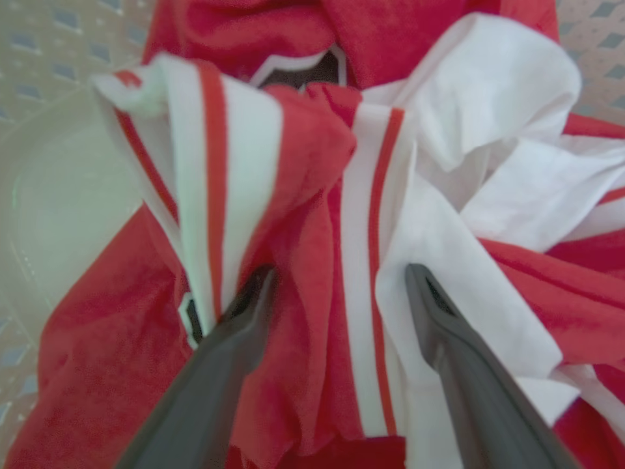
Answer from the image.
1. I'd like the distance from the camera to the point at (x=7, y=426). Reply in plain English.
The distance from the camera to the point at (x=7, y=426) is 11 centimetres.
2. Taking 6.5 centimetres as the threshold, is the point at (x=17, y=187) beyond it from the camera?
yes
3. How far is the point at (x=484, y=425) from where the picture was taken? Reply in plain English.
From where the picture was taken, the point at (x=484, y=425) is about 6 centimetres away.
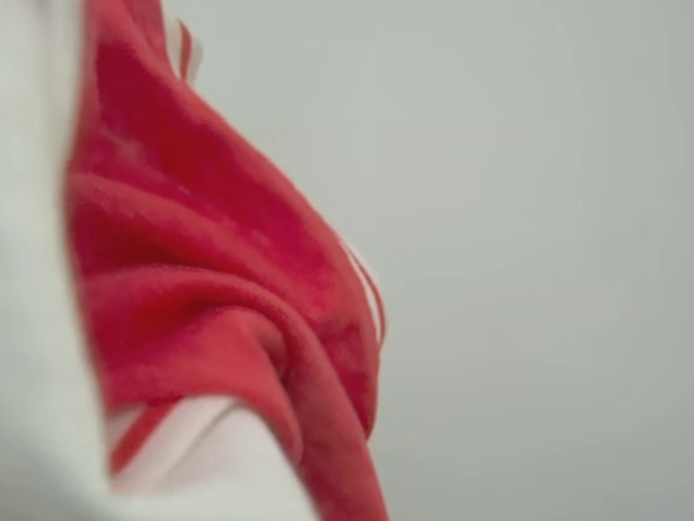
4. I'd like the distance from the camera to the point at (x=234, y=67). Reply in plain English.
The distance from the camera to the point at (x=234, y=67) is 62 centimetres.
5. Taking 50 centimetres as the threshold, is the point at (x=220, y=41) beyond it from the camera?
yes
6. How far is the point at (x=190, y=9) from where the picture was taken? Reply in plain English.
From where the picture was taken, the point at (x=190, y=9) is about 62 centimetres away.
